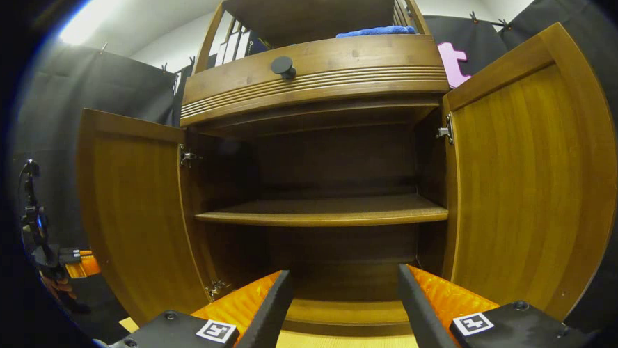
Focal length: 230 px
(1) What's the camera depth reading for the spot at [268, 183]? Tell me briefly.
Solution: Along the camera's viewing axis, the spot at [268, 183] is 850 millimeters out.
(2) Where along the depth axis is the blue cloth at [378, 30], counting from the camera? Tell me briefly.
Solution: From where the picture was taken, the blue cloth at [378, 30] is about 386 millimeters away.
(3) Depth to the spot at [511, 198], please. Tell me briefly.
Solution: The depth of the spot at [511, 198] is 164 millimeters.
